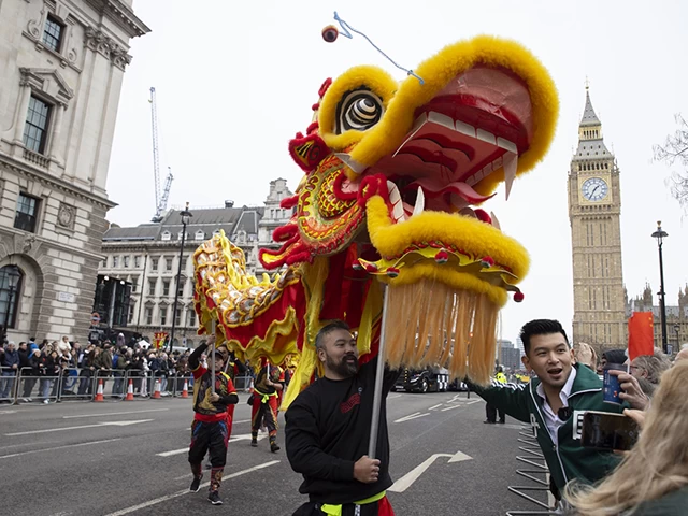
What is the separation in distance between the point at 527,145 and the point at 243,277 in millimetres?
3319

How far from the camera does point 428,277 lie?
2.17 metres

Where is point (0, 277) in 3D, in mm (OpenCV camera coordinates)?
(-11168, 647, 17422)

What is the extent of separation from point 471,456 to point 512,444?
80.2 inches

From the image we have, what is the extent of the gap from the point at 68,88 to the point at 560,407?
21.8 metres

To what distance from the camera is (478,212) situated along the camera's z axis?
2674mm

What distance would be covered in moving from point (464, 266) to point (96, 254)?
70.6 ft

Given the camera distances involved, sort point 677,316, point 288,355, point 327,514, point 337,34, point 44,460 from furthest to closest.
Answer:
point 677,316, point 44,460, point 288,355, point 337,34, point 327,514

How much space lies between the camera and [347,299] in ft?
10.2

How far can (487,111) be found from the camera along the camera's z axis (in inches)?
92.5

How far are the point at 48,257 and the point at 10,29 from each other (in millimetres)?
7671

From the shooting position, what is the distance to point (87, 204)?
20.7m

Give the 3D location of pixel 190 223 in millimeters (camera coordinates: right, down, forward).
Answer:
(-16485, -3760, 57656)

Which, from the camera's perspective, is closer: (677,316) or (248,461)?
(248,461)

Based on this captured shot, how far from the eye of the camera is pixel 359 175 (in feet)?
9.34

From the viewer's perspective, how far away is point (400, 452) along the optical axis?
27.0 ft

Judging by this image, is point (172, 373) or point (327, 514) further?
point (172, 373)

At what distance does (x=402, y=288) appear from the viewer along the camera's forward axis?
2.21 metres

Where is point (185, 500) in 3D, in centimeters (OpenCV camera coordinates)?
(-146, 224, 494)

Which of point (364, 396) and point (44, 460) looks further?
point (44, 460)

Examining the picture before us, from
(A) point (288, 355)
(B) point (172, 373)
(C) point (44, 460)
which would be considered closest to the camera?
(A) point (288, 355)

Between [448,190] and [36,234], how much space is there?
19.3 meters

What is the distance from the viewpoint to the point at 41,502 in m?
4.60
